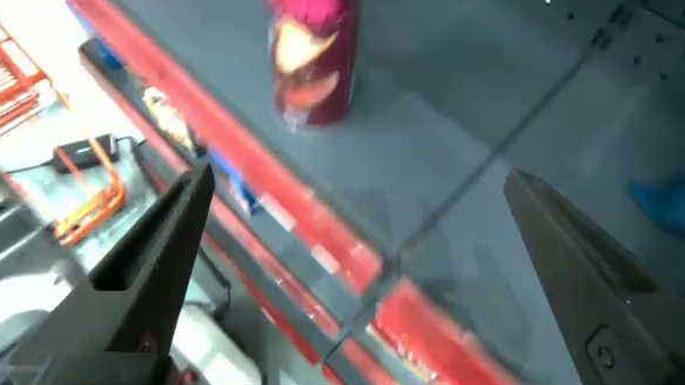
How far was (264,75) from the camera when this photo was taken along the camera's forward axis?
13.45 inches

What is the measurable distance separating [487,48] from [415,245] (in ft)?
0.753

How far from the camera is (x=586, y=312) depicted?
85 millimetres

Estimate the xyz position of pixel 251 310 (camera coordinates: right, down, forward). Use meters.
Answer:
(-0.284, 0.365, 1.186)

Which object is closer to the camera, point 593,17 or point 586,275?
point 586,275

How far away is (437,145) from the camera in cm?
32.5

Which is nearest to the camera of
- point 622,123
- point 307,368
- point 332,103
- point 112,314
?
point 112,314

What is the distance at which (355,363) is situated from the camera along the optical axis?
69.1cm

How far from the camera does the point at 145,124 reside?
2.799 feet

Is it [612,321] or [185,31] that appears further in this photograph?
[185,31]

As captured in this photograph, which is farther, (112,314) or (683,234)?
(683,234)

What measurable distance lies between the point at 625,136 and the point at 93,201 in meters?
1.445

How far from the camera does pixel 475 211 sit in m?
0.299

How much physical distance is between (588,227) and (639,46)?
0.365m

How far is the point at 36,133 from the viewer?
1440 mm

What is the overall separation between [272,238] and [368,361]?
280mm

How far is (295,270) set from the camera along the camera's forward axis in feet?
2.332

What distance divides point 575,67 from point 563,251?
36.9 centimetres

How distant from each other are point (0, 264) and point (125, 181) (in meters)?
1.108

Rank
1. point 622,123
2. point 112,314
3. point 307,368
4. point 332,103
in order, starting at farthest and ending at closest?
point 307,368
point 622,123
point 332,103
point 112,314

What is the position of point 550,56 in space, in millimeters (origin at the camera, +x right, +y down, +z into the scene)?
(210, -138, 389)

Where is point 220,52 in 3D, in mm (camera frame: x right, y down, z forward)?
(-114, -130, 351)

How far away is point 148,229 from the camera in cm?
9.1
